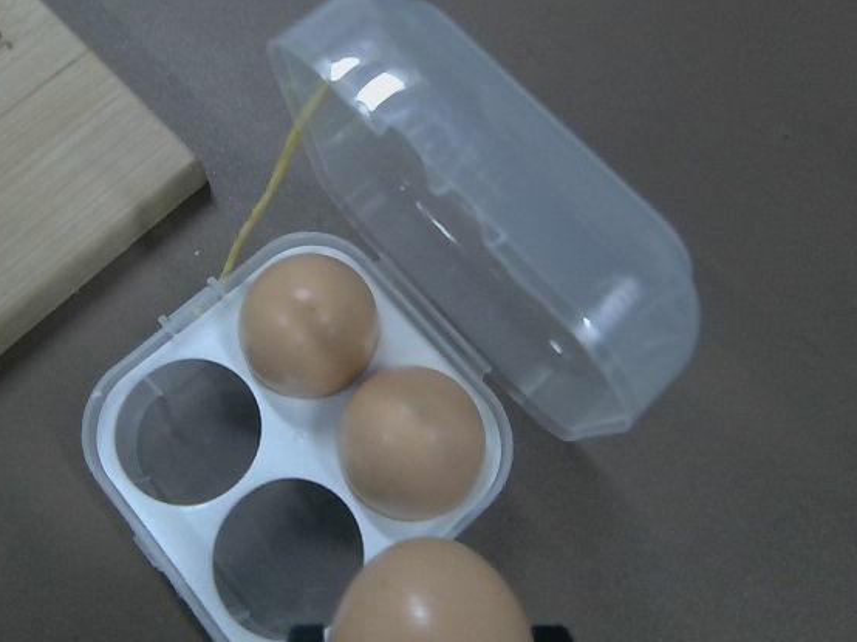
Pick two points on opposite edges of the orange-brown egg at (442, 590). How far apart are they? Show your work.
True span ~ 3.3 cm
Edge pixels: (347, 590), (511, 590)
Apparent span = 511 - 347 = 164 px
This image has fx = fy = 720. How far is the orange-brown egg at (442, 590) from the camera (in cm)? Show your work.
Distance = focal length * true span / apparent span = 720 * 3.3 / 164 = 14.5 cm
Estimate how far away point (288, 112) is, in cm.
28.5
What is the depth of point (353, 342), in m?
0.202
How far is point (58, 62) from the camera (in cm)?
27.1
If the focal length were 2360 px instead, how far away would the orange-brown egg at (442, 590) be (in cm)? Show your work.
Distance = focal length * true span / apparent span = 2360 * 3.3 / 164 = 47.5 cm
